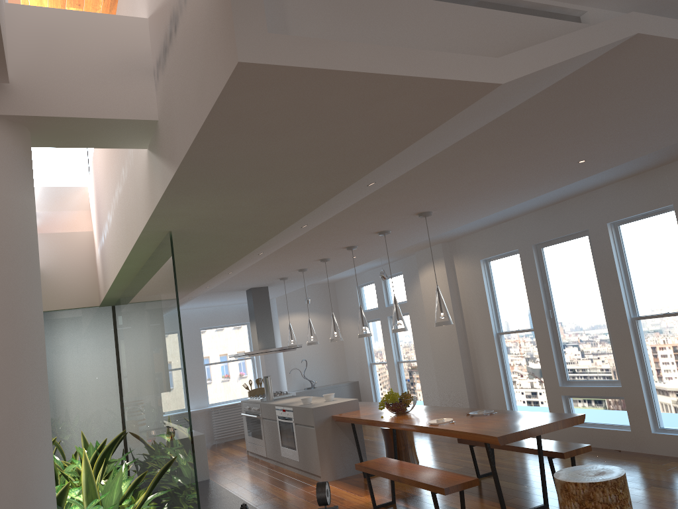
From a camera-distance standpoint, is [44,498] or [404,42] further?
[44,498]

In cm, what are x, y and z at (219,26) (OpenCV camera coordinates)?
(-33, -63, 162)

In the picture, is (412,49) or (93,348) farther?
(93,348)

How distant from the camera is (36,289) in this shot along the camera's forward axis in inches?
90.6

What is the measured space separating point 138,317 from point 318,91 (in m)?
3.40

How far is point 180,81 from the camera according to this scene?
2102 millimetres

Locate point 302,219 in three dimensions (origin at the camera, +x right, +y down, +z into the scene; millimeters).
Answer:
(-222, -210, 3548)

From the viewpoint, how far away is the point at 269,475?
7.42 m

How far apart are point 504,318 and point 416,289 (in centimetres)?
188

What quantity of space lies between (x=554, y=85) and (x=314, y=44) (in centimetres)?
149

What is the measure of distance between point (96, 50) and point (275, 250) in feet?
11.7

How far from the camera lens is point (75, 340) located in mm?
6194

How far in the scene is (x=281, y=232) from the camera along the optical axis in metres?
3.78

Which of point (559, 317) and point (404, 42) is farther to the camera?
point (559, 317)

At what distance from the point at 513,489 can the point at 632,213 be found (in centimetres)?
290

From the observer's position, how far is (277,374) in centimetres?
1155

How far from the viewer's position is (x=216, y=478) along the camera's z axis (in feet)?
25.2

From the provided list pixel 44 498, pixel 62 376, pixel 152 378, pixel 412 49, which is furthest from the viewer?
pixel 62 376

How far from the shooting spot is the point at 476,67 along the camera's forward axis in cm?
185

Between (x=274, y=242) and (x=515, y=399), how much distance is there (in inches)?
182

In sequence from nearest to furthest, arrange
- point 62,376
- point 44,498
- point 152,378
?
point 44,498 < point 152,378 < point 62,376

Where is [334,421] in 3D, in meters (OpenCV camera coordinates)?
(-0.05, 1.93, 6.79)

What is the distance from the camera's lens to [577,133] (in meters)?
3.44
